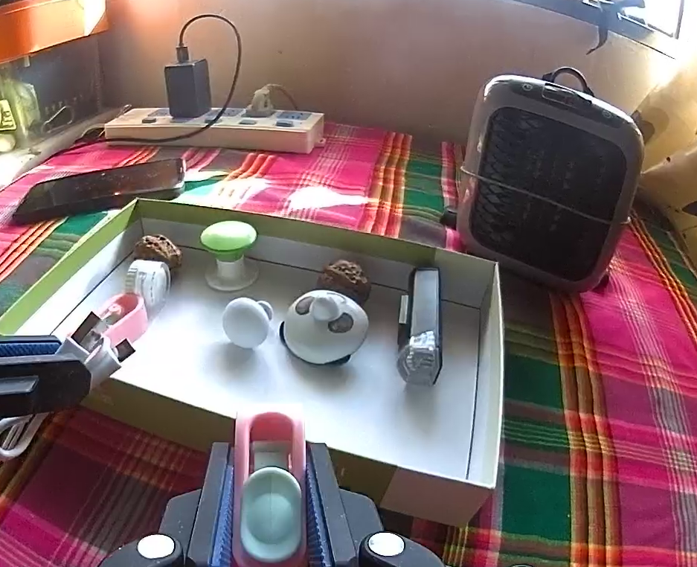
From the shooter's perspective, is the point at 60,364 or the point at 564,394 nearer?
the point at 60,364

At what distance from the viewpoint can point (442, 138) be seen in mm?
553

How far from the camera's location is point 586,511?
174mm

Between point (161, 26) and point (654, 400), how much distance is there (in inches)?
28.19

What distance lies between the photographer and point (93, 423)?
0.606 feet

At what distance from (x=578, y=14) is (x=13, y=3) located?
2.186 feet

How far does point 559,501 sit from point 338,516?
148mm

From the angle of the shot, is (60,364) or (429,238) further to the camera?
(429,238)

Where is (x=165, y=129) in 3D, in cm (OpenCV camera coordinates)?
(-19.7, -17.9, 46.7)

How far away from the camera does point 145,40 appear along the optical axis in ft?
1.89

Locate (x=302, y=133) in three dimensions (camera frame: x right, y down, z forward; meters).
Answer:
(-0.042, -0.153, 0.449)

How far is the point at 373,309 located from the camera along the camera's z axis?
0.874 ft

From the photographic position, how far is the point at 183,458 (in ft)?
0.58

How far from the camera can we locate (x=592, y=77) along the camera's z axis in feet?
1.51

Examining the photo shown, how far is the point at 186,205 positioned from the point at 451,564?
0.838 ft

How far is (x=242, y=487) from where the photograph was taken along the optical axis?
0.10 metres

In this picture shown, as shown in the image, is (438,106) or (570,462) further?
(438,106)

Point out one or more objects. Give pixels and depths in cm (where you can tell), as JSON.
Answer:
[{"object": "mint-green insert", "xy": [269, 498], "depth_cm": 9.4}, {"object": "box", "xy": [480, 439]}]
